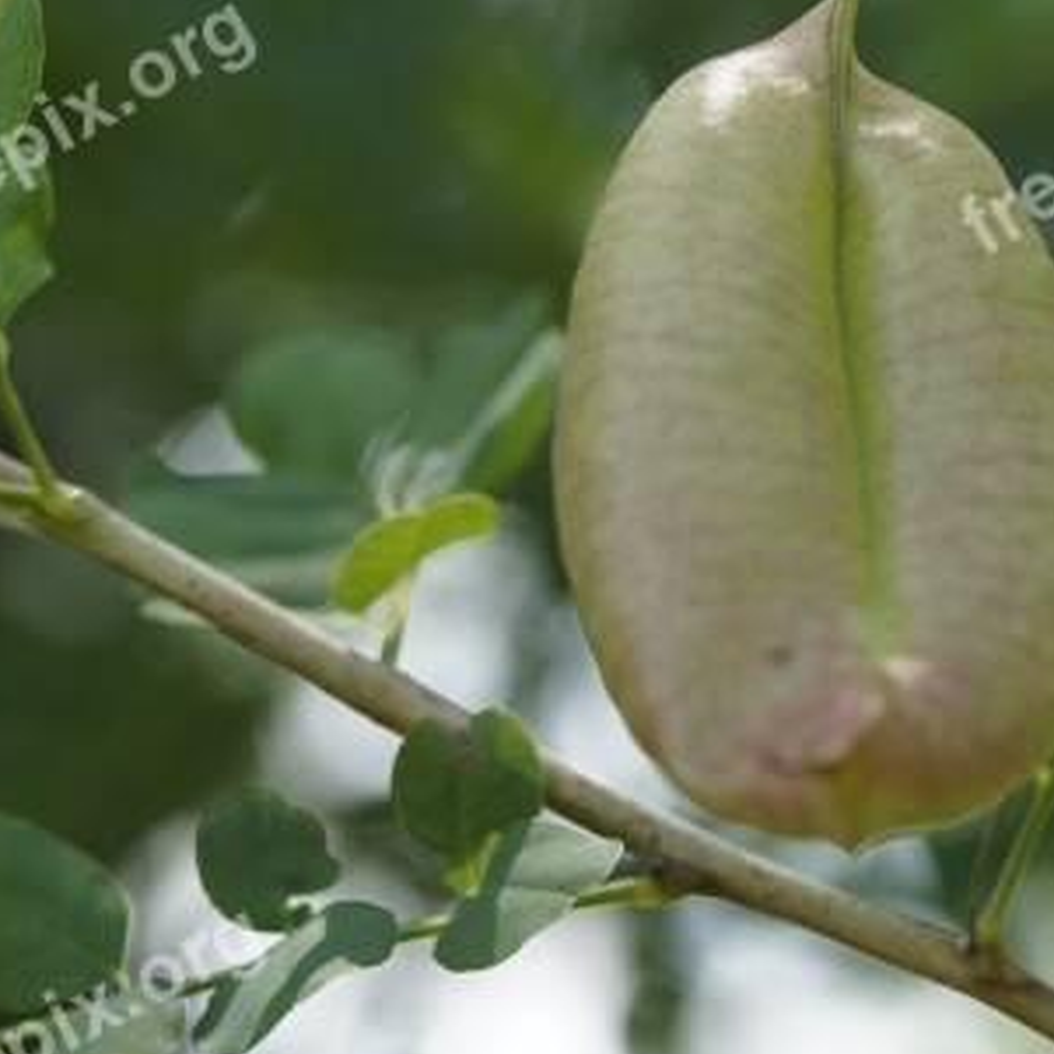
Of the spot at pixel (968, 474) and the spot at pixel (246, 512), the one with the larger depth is the spot at pixel (246, 512).
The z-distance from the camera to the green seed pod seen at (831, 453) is 34.0 centimetres.
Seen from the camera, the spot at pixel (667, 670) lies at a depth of 33.4 centimetres.
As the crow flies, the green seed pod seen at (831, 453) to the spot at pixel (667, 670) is 1.8 centimetres.
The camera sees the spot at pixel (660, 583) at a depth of 33.4 centimetres.
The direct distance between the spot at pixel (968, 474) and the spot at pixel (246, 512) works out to 12.9 centimetres.
